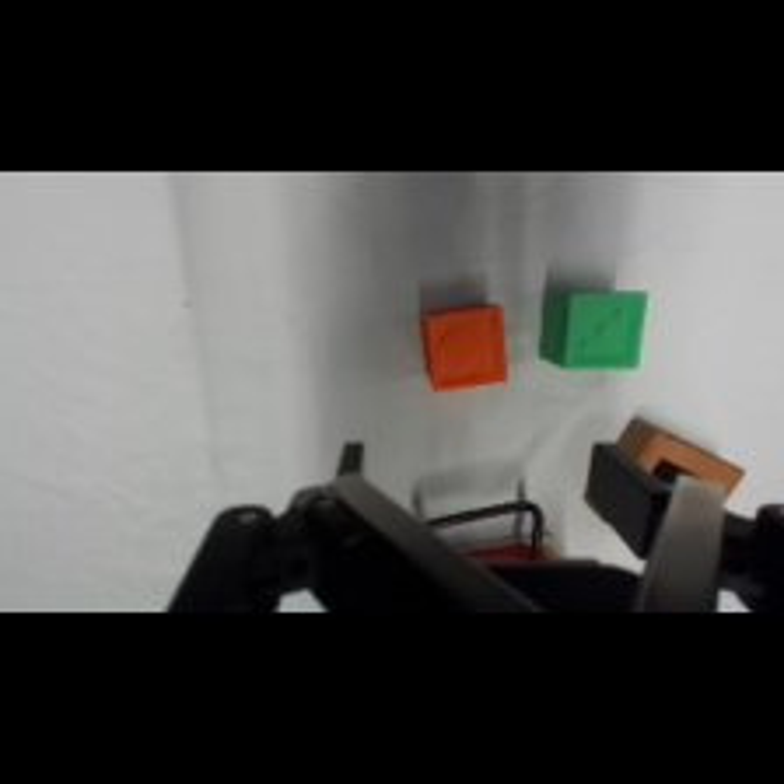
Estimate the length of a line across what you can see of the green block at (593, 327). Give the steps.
True span: about 4.9 cm
Edge pixels: (591, 364), (595, 294)
Span in pixels = sqrt((595 - 591)^2 + (364 - 294)^2) = 70 px
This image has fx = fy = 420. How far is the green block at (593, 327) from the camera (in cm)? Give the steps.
Depth = focal length * true span / span in pixels = 420 * 4.9 / 70 = 29.4 cm
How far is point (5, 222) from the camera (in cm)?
32.2
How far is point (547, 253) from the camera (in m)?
0.336
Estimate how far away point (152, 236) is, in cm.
32.6
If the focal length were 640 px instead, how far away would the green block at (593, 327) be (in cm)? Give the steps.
Depth = focal length * true span / span in pixels = 640 * 4.9 / 70 = 44.8 cm
